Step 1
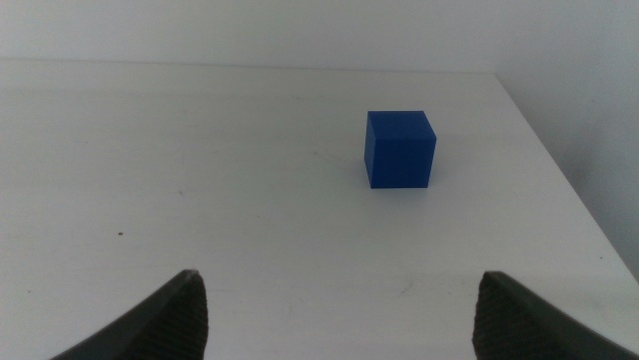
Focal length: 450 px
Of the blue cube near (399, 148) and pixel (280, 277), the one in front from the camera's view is pixel (280, 277).
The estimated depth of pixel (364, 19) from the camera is 585 millimetres.
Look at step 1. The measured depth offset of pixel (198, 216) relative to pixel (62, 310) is 77 millimetres.
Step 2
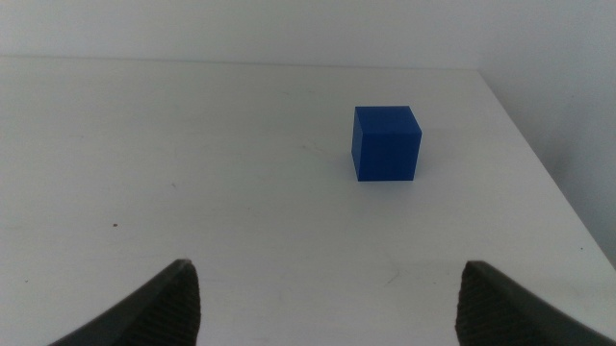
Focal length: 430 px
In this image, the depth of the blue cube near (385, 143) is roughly 375 millimetres.
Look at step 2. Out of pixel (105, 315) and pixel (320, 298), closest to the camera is pixel (105, 315).
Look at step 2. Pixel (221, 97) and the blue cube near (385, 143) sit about 246 millimetres from each other.
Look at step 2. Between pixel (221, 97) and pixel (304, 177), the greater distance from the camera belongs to pixel (221, 97).
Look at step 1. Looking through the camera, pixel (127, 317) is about 89 millimetres away.
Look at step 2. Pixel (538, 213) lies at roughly 363 millimetres from the camera.
